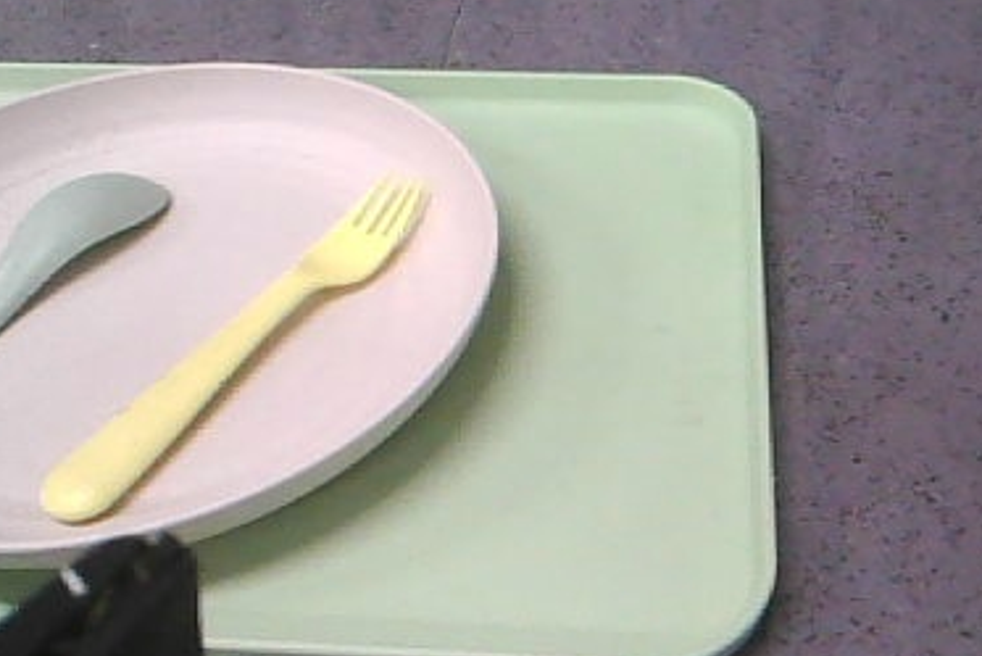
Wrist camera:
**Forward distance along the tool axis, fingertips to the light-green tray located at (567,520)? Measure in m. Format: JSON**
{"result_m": 0.206}

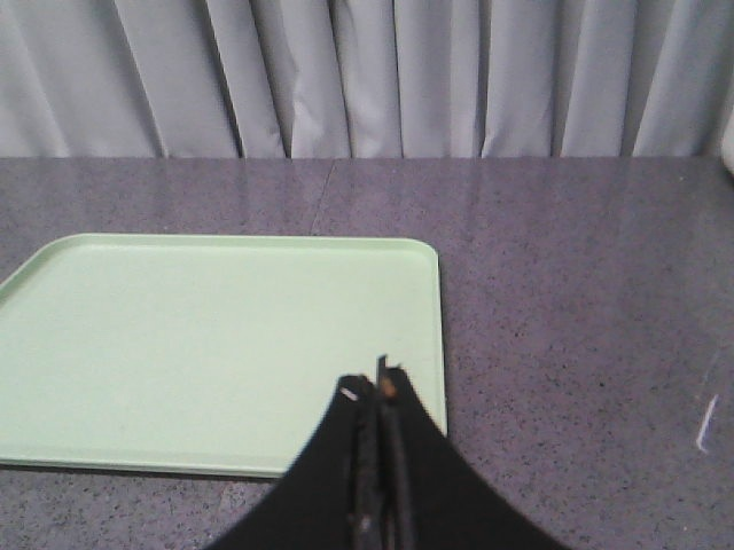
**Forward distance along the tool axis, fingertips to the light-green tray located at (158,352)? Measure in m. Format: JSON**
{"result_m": 0.273}

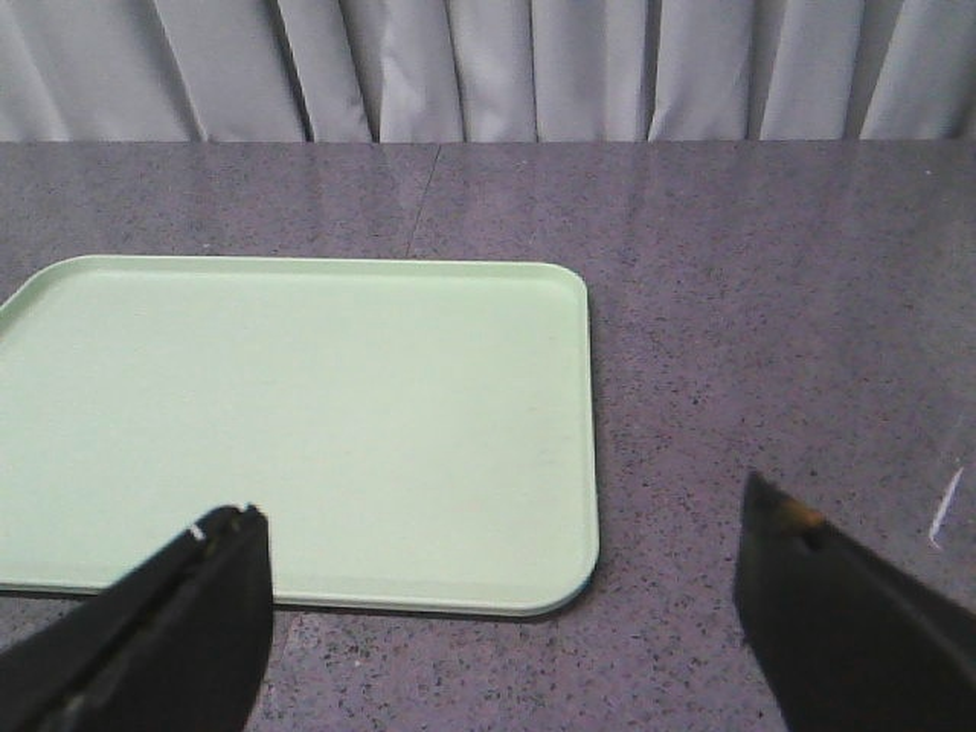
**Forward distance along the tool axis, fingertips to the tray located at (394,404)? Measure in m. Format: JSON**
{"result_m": 0.280}

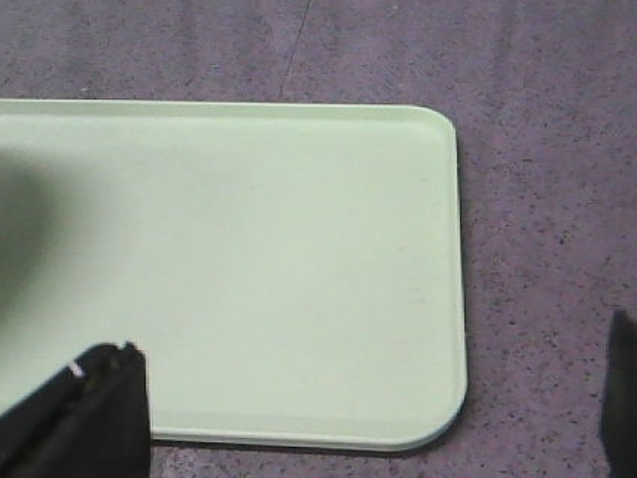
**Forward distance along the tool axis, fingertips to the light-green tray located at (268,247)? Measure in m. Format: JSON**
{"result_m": 0.276}

